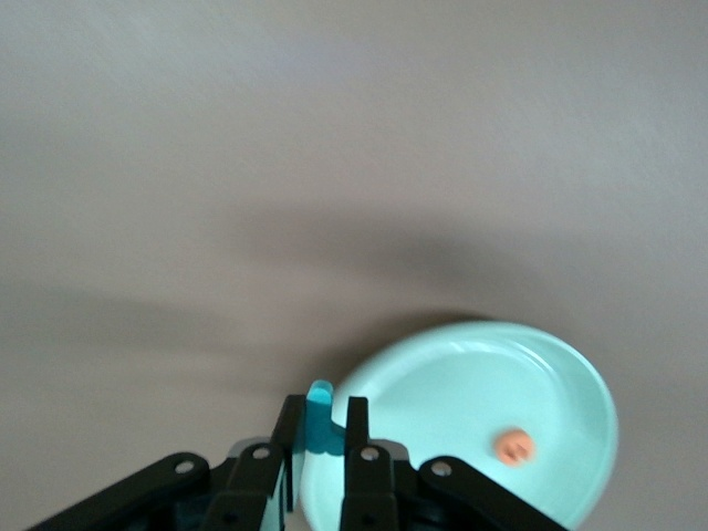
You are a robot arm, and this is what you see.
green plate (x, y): x=466, y=382
